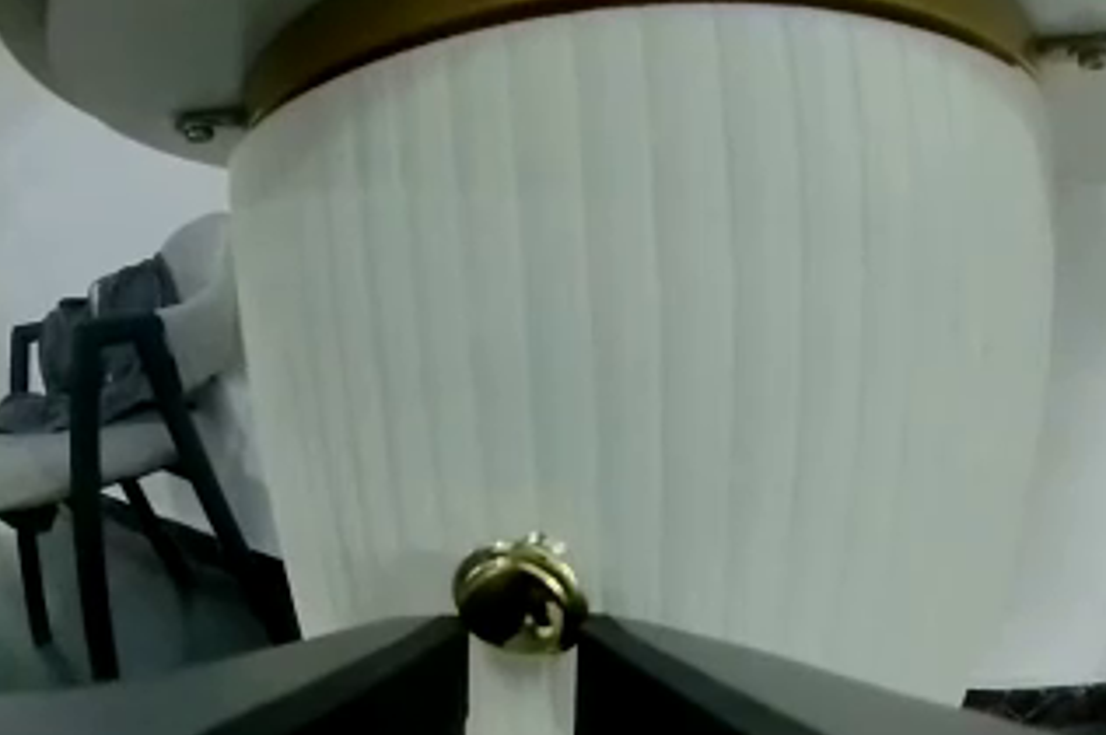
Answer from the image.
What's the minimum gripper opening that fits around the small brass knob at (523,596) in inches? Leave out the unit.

1.1

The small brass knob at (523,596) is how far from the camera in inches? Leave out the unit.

4.2

